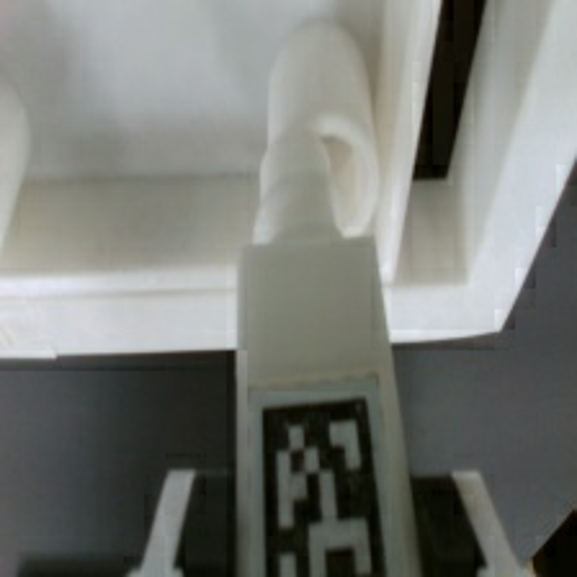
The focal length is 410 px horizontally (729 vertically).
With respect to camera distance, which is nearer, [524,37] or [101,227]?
[524,37]

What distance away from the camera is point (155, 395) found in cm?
23.0

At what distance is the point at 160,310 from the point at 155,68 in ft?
0.153

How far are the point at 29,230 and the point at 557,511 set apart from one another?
37.0 centimetres

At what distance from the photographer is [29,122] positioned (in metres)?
0.137

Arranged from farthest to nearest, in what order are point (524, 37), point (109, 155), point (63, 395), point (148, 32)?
point (63, 395), point (109, 155), point (148, 32), point (524, 37)

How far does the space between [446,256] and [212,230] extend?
0.084m

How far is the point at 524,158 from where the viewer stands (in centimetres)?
11.7

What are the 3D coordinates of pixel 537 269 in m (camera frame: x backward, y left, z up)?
(-0.185, -0.111, 0.004)

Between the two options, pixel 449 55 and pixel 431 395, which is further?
pixel 431 395

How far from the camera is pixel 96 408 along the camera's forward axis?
0.772 ft

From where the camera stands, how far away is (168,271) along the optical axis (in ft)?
0.451

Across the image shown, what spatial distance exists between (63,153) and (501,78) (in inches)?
5.63

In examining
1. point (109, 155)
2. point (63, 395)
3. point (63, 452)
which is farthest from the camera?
point (63, 452)

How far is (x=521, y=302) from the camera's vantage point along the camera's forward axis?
0.645 feet

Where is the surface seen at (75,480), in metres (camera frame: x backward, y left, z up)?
(-0.278, 0.148, -0.075)

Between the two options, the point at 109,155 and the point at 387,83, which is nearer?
the point at 387,83

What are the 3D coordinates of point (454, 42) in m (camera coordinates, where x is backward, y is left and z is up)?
(-0.131, -0.052, 0.044)

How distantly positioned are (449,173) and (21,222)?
0.508 feet

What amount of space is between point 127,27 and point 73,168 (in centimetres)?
4.2

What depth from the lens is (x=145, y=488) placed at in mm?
287

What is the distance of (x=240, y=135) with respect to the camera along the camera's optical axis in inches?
5.65

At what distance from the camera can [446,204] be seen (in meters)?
0.155
